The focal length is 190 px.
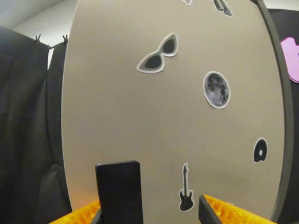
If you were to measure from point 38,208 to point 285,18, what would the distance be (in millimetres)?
1816

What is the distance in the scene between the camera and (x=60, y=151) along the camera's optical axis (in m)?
1.011

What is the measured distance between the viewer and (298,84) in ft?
2.114

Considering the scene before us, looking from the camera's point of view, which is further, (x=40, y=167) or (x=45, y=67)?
(x=45, y=67)

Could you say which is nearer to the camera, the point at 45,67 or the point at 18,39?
the point at 18,39

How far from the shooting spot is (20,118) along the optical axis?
2.907ft

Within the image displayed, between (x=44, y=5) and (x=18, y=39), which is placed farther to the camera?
(x=44, y=5)

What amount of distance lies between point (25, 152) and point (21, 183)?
20.6 centimetres

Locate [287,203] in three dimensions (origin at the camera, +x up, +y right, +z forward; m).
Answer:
(-0.475, 0.635, 0.593)

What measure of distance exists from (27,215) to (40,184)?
9.52 inches

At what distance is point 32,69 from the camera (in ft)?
3.334

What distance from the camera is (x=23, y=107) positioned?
0.915m

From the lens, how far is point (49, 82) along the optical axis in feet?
3.672

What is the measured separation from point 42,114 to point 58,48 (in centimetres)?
57.0

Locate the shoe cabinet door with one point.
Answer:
(151,114)

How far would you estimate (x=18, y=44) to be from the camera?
2.917ft

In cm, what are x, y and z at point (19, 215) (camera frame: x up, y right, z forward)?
(-61.7, -71.3, 67.4)

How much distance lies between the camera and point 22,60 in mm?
931
